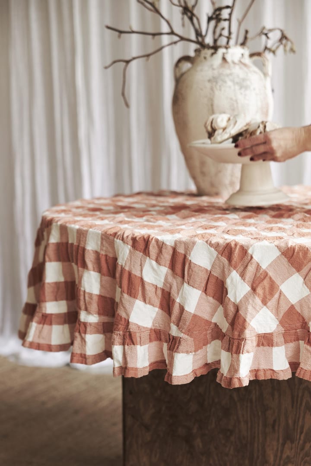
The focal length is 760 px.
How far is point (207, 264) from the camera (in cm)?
136.3
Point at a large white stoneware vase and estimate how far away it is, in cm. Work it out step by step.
Position in the image: (217, 96)
Opposite edges: (199, 193), (230, 47)
Apparent span = √((230 - 199)² + (193 - 47)²) = 149 px
True span ≈ 39.4 cm
Distance = focal length · true span / apparent span = 760 · 39.4 / 149 = 201.0 cm
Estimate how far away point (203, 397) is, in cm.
164.9
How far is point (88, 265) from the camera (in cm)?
149.3
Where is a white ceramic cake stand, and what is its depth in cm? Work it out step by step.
Position in the image: (249, 175)
Opposite edges: (201, 139), (280, 203)
Apparent span = √((280 - 201)² + (203 - 139)²) = 102 px
True span ≈ 23.1 cm
Distance = focal length · true span / apparent span = 760 · 23.1 / 102 = 172.1 cm
